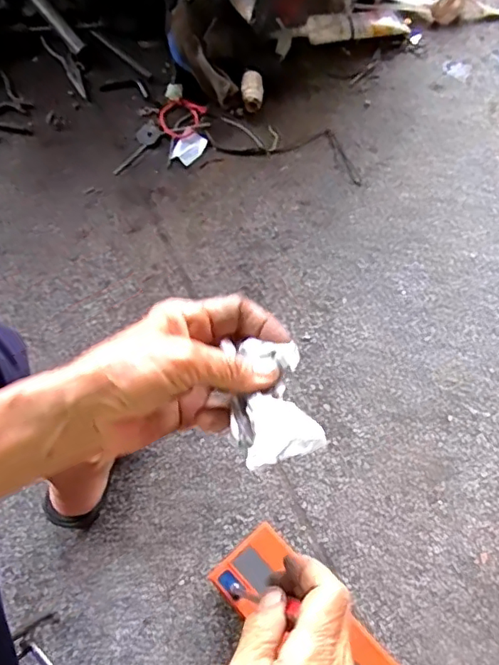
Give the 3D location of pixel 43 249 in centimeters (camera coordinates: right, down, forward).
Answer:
(-28.3, -10.9, 80.1)

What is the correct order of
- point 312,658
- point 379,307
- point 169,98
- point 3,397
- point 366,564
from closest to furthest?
point 312,658
point 3,397
point 366,564
point 379,307
point 169,98

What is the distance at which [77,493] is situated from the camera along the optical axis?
23.67 inches

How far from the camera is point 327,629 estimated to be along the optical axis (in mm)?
270

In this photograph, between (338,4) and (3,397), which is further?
(338,4)

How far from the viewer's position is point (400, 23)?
944 millimetres

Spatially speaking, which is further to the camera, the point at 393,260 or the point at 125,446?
the point at 393,260

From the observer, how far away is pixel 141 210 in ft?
2.641

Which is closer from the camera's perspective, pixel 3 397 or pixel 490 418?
pixel 3 397

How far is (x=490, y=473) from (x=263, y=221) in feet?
1.508

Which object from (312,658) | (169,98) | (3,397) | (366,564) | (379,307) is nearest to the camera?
(312,658)

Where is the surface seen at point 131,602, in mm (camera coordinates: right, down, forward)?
(-142, 327, 645)

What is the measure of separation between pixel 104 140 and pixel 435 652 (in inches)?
32.23

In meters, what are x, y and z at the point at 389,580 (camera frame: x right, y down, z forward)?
(0.172, 0.306, 0.655)

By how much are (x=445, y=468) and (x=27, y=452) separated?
22.35 inches

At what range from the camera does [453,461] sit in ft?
2.315

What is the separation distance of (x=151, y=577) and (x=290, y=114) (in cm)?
67.8

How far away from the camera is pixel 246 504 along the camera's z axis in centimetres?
68.8

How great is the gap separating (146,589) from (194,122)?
65.5cm

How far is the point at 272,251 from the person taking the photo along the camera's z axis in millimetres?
806

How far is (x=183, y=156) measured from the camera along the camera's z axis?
85.5 centimetres

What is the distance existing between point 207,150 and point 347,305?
1.021ft

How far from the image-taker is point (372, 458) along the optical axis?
0.708m
